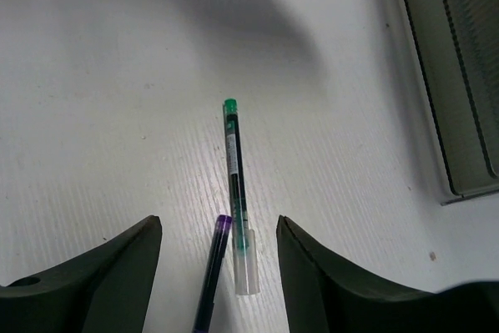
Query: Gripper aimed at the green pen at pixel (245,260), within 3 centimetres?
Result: No.
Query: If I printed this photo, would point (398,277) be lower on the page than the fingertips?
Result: Yes.
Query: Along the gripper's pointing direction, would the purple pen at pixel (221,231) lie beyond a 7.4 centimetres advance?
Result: No.
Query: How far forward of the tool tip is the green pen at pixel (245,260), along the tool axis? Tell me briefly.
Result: About 2.3 centimetres, forward only.
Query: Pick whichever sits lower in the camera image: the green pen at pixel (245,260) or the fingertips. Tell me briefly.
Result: In the camera image, the green pen at pixel (245,260) appears lower than the fingertips.
